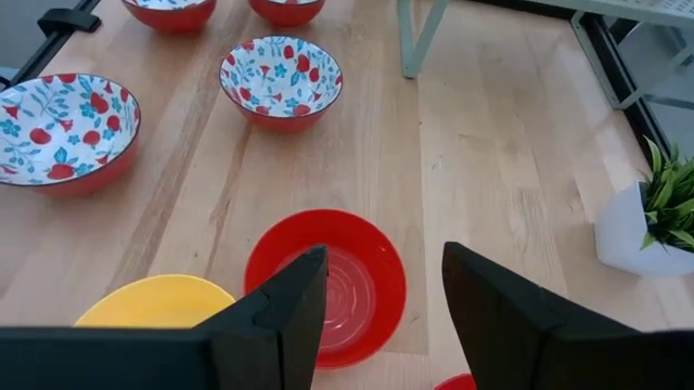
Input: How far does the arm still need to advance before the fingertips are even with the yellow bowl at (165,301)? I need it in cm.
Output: Around 11.1 cm
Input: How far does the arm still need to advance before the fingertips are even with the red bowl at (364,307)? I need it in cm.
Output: Around 14.2 cm
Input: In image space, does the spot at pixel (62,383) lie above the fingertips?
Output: No
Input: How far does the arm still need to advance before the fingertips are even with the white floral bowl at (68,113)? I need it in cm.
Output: Around 23.0 cm
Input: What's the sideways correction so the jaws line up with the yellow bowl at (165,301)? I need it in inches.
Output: Left: 5.6 in
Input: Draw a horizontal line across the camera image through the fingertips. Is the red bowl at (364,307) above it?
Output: No
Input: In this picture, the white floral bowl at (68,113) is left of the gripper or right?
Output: Left
